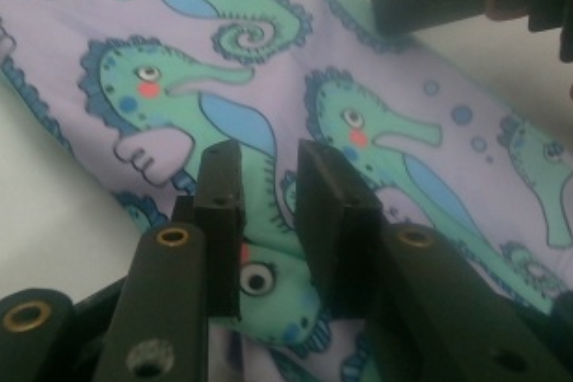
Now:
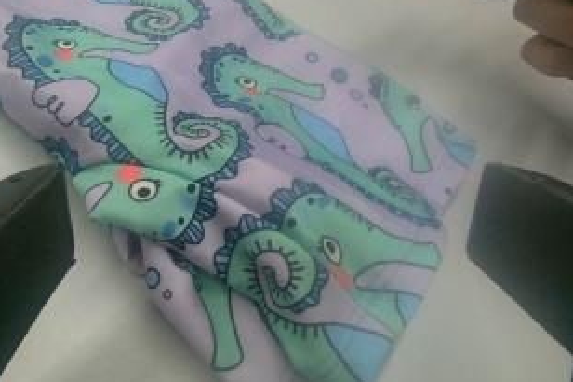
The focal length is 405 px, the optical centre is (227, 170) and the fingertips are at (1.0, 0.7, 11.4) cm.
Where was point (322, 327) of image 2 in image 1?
out of view
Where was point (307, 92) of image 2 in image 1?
[422, 135]
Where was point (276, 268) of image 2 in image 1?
out of view
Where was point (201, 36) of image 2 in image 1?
[304, 57]
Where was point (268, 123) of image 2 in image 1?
[384, 186]
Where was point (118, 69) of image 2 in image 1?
[211, 109]
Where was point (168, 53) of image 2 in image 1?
[266, 81]
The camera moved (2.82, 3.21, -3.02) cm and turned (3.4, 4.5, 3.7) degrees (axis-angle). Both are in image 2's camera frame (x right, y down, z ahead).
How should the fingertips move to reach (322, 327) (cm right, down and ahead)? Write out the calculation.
Same point in image 1: out of view, so can't triangulate
Depth by eye ≈ 12.4 cm
Right of the camera = (x - centre x) × depth / focal length = (322 - 227) × 12.4 / 405 = 2.9 cm
Down from the camera = (y - centre y) × depth / focal length = (327 - 170) × 12.4 / 405 = 4.8 cm
From the fingertips = (right, down, depth) - fingertips = (2.9, 4.8, 12.4) - (1.0, 0.7, 11.4) = (1.9, 4.1, 1.0) cm
Between the fingers? no
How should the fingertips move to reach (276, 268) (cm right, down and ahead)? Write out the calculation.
Same point in image 1: out of view, so can't triangulate
Depth by eye ≈ 12.2 cm
Right of the camera = (x - centre x) × depth / focal length = (276 - 227) × 12.2 / 405 = 1.5 cm
Down from the camera = (y - centre y) × depth / focal length = (268 - 170) × 12.2 / 405 = 3.0 cm
From the fingertips = (right, down, depth) - fingertips = (1.5, 3.0, 12.2) - (1.0, 0.7, 11.4) = (0.5, 2.3, 0.8) cm
Between the fingers? no
